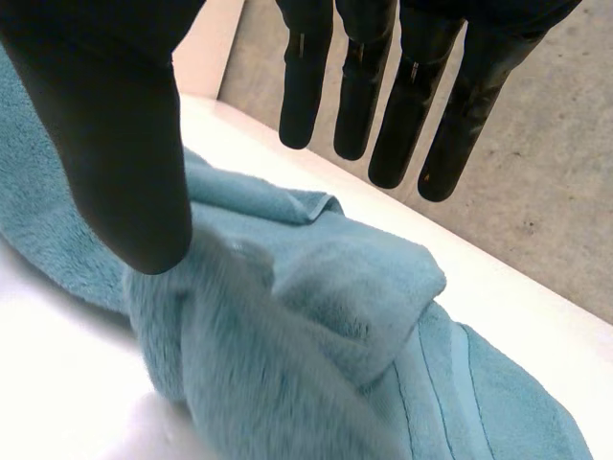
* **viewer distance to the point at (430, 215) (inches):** 28
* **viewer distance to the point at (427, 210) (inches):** 28
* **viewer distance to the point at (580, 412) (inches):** 15
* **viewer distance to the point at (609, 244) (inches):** 22
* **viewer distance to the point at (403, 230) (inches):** 24
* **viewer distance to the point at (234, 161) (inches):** 24
